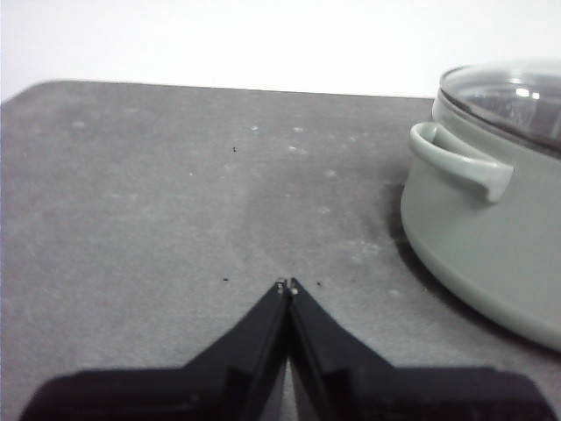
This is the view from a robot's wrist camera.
Straight-line range from the fingertips to the steamer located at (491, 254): 17.6 cm.
